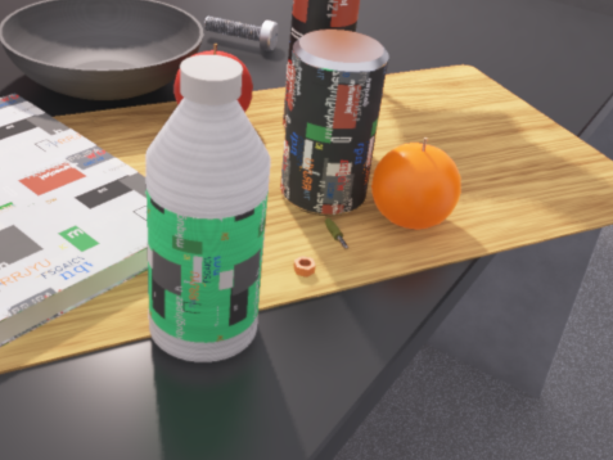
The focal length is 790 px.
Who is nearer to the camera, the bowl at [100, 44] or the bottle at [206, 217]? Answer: The bottle is the nearer one.
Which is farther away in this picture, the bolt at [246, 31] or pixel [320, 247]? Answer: That's the bolt at [246, 31].
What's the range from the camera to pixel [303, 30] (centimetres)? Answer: That's 61.7 centimeters.
